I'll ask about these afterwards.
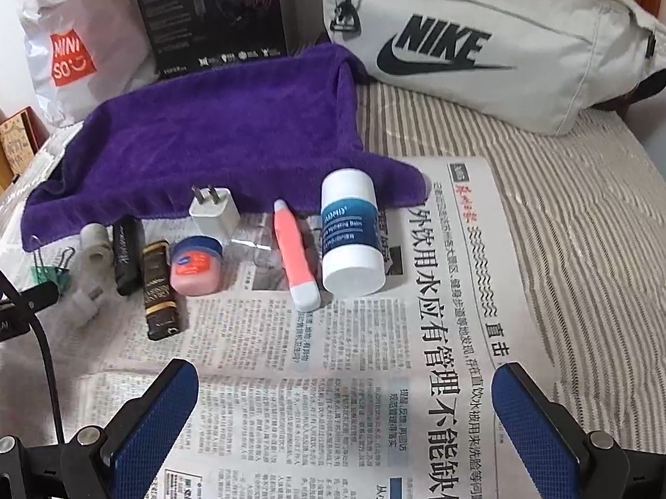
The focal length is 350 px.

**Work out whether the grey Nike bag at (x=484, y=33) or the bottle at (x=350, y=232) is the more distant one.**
The grey Nike bag.

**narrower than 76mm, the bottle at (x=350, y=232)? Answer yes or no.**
Yes.

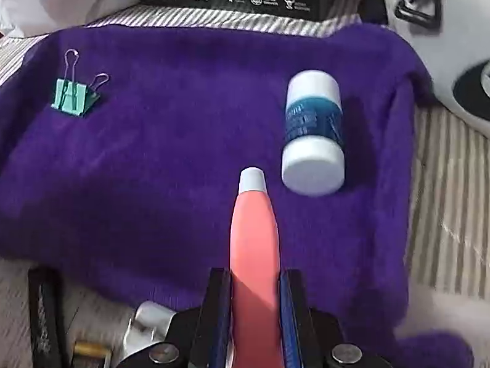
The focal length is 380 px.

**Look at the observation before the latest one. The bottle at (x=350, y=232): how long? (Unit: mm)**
83mm.

